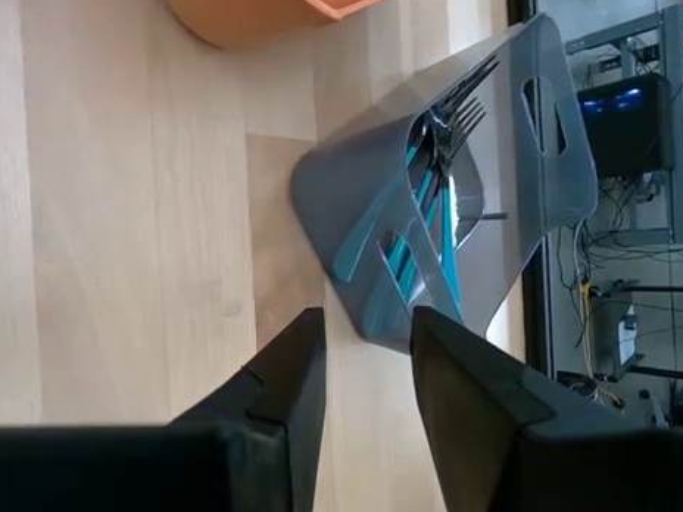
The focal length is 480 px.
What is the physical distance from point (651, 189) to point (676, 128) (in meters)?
0.61

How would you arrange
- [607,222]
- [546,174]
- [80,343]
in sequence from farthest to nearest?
[607,222], [546,174], [80,343]

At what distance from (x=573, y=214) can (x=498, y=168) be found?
0.06 meters

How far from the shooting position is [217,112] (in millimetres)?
221

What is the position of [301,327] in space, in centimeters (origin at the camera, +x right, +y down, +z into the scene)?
(-0.8, 1.4, 9.2)

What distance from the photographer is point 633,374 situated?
303.1 centimetres

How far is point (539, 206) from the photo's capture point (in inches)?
14.04

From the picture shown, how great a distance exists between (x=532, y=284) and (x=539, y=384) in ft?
1.27

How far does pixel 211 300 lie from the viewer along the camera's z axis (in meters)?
0.21

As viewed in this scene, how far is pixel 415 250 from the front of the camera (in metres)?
0.20

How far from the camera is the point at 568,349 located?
2648 mm

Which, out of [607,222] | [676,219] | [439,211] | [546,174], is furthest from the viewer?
[607,222]

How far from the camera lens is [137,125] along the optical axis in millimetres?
194

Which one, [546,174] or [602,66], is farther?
[602,66]

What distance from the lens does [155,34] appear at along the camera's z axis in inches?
7.90

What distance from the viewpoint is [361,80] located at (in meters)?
0.29

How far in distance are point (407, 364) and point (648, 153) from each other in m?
2.66

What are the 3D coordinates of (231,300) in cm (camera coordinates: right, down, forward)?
(-5.2, 2.1, 22.3)

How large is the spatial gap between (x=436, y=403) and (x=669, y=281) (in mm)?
4208

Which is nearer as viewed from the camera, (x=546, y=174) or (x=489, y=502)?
(x=489, y=502)

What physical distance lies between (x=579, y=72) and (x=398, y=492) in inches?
122.69

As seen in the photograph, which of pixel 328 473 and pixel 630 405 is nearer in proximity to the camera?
pixel 328 473

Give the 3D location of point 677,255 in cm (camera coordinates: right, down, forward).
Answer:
(254.8, -0.5, 369.0)
